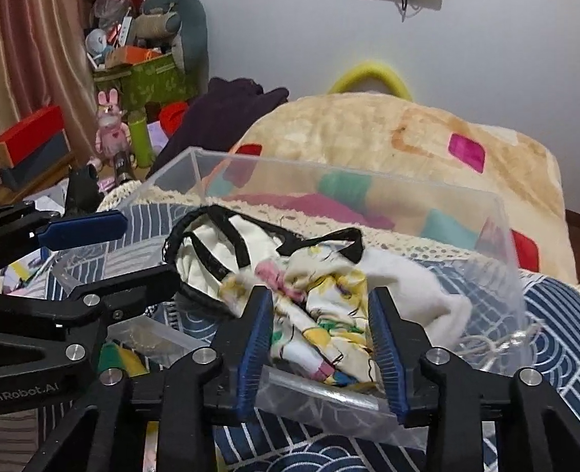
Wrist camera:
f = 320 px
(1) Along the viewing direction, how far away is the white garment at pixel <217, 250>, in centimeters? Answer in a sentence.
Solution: The camera is separated from the white garment at pixel <217, 250> by 22.7 centimeters.
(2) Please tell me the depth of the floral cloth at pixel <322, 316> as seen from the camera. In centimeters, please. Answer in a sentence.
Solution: The z-distance from the camera to the floral cloth at pixel <322, 316> is 13.6 centimeters.
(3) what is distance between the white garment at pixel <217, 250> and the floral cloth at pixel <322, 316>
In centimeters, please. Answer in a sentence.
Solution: The actual distance between the white garment at pixel <217, 250> and the floral cloth at pixel <322, 316> is close to 11.5 centimeters.
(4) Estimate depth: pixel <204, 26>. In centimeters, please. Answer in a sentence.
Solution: Pixel <204, 26> appears at a camera distance of 134.1 centimeters.
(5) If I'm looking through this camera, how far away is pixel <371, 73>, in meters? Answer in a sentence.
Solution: In camera coordinates, pixel <371, 73> has a depth of 1.245 meters.
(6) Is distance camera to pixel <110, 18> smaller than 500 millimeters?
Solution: no
